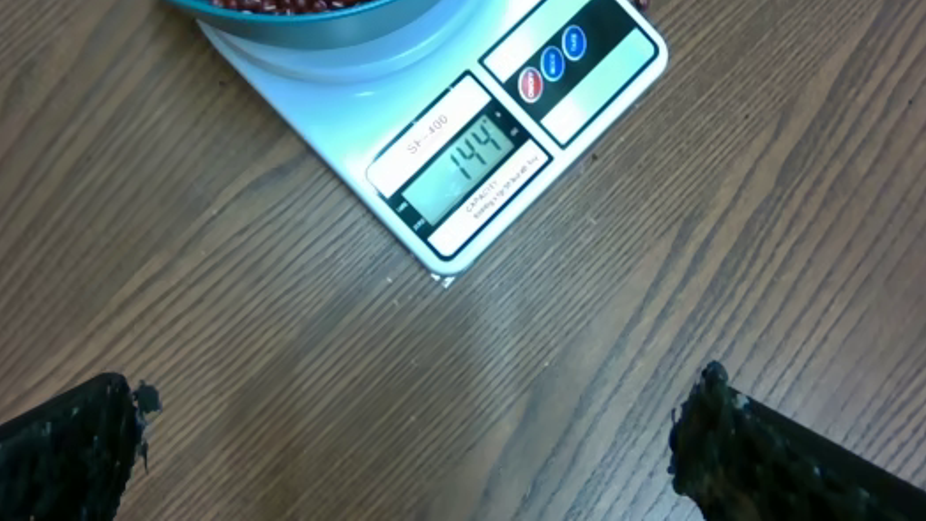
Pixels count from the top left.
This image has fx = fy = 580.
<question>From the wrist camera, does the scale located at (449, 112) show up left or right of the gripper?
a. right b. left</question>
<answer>a</answer>
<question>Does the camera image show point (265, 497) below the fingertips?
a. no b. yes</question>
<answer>b</answer>
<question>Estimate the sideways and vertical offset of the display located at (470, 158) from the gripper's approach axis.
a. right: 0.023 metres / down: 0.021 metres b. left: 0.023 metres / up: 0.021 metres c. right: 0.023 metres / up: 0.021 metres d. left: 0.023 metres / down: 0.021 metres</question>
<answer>a</answer>
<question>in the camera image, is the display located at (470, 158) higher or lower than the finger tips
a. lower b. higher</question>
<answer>b</answer>
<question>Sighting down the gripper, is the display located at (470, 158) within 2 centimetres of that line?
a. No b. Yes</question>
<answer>a</answer>
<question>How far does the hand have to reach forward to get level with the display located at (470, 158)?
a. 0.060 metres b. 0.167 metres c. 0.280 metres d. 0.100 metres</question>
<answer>b</answer>
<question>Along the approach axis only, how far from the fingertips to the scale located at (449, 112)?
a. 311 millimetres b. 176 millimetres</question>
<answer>b</answer>
